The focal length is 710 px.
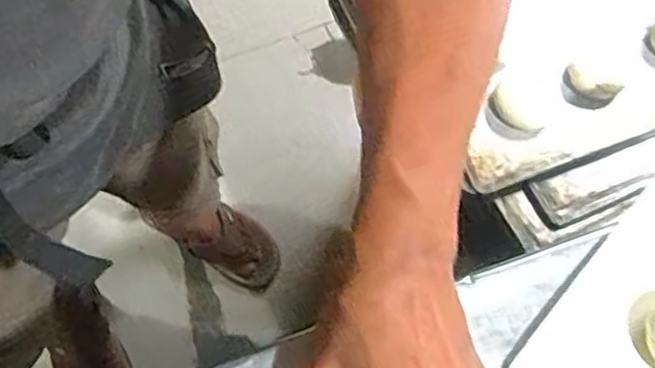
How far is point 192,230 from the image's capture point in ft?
3.904

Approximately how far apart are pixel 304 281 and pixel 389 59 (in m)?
0.906

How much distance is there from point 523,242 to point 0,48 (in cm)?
42.0

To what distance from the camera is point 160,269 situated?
1.159m

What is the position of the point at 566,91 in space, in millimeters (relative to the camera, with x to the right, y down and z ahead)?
(205, -79, 612)

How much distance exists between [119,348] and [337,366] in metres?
0.873

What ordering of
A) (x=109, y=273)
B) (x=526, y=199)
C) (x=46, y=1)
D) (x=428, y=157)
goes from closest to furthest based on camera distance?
1. (x=46, y=1)
2. (x=428, y=157)
3. (x=526, y=199)
4. (x=109, y=273)

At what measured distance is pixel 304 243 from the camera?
1.224m

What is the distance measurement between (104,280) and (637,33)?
0.860 metres

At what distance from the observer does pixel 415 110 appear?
32.0cm

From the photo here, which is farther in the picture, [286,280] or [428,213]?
[286,280]

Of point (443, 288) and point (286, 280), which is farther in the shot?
point (286, 280)

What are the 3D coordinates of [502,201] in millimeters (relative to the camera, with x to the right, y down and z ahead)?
(143, 15, 582)

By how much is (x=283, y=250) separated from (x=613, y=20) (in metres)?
0.705

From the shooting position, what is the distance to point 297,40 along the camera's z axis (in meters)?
1.369

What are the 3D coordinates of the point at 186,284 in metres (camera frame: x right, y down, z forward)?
(-0.235, 0.169, 1.170)

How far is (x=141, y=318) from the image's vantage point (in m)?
1.147

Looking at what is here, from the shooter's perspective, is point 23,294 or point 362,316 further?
point 23,294

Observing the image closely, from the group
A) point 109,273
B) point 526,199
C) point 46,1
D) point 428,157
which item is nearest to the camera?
point 46,1

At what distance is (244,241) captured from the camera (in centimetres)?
119.2

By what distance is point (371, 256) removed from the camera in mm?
346

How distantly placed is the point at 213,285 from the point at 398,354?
88.8 centimetres

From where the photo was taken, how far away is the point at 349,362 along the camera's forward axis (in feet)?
1.108
